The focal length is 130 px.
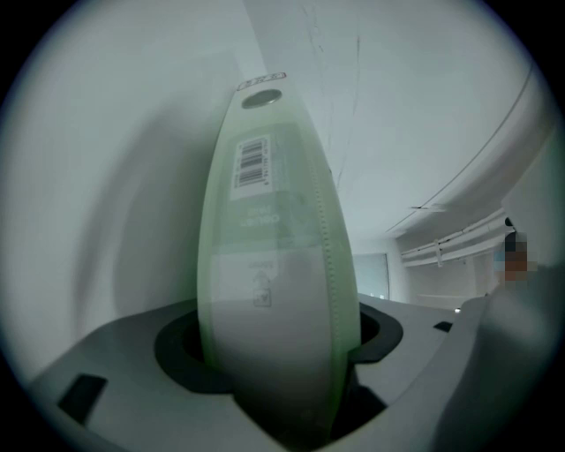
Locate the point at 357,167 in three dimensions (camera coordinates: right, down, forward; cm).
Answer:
(48.3, -37.2, 74.8)

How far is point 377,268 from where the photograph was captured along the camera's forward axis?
2.036m

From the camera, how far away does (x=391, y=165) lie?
0.678 metres

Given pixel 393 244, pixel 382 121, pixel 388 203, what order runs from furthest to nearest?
pixel 393 244, pixel 388 203, pixel 382 121

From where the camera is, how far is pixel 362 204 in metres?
1.157

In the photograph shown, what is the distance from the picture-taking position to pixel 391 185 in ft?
2.813

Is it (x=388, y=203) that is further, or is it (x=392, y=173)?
(x=388, y=203)

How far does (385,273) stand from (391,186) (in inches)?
73.93

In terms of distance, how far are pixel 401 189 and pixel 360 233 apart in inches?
45.75

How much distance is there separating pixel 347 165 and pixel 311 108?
428 mm

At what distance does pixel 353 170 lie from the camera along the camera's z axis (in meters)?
0.779

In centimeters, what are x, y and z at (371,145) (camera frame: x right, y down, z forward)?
(48.7, -43.6, 58.0)

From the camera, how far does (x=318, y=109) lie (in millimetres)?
452

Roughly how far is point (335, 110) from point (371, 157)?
376 millimetres

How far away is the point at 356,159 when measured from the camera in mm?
690

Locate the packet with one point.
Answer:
(278,266)

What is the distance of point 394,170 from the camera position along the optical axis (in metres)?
0.713
